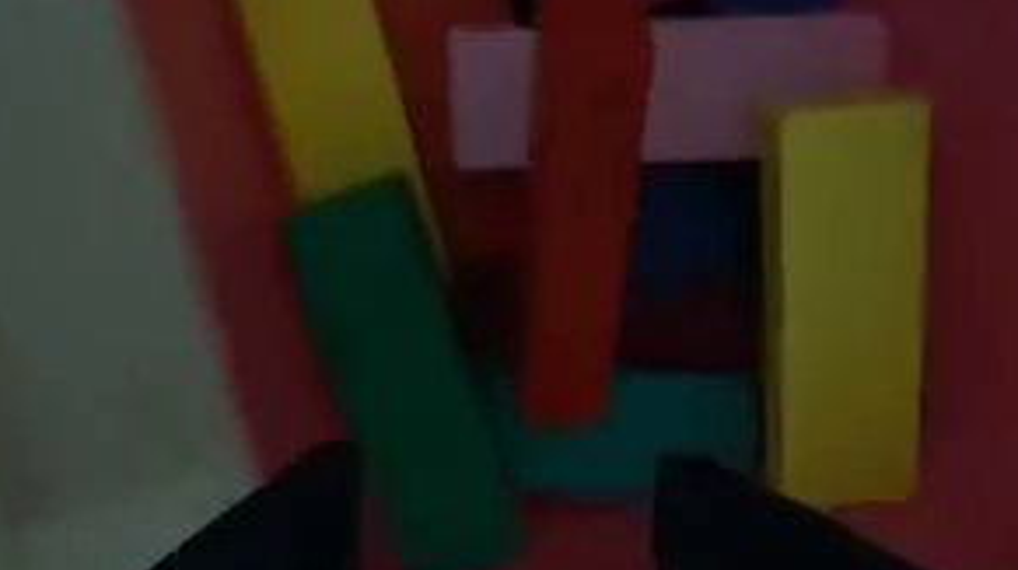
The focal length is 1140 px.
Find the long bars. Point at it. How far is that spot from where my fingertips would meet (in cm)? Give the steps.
Where the fingertips would meet: pixel (523, 487), depth ≈ 10.9 cm
Long bars: pixel (585, 183), depth ≈ 17.5 cm
Forward = object depth − fingertip depth = 17.5 − 10.9 = 6.6 cm
Right of the fingertips ≈ 1.6 cm
Down from the fingertips ≈ -3.5 cm
Total distance = √(forward² + right² + down²) = √(6.6² + 1.6² + (-3.5)²) = 7.6 cm
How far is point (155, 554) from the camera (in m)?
0.241
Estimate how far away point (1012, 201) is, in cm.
17.6
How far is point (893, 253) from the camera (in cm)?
18.5
